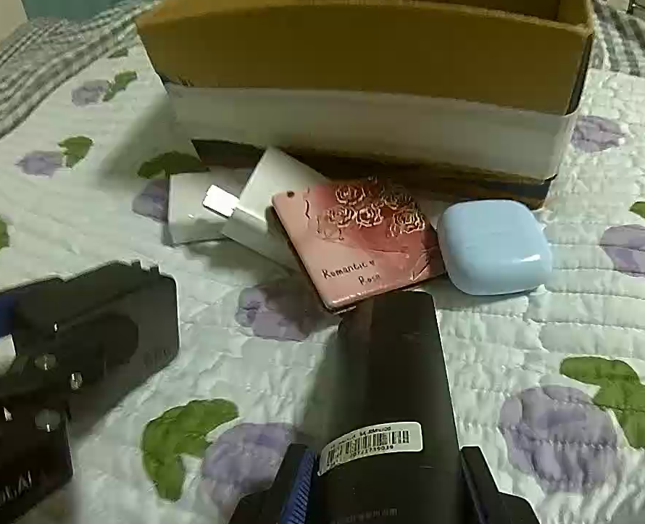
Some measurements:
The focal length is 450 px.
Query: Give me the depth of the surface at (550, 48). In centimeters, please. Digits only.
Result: 14.2
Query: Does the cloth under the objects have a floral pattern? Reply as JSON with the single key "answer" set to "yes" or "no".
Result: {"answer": "yes"}
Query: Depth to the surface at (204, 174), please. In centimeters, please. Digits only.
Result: 25.6
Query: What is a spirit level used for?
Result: A spirit level is used to check whether a surface is perfectly horizontal or vertical.
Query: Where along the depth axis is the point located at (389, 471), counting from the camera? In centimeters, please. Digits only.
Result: 9.1
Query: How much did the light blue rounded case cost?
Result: I can't tell its price from the photo.
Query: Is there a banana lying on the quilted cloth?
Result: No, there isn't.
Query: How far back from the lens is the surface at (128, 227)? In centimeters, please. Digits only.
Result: 25.5
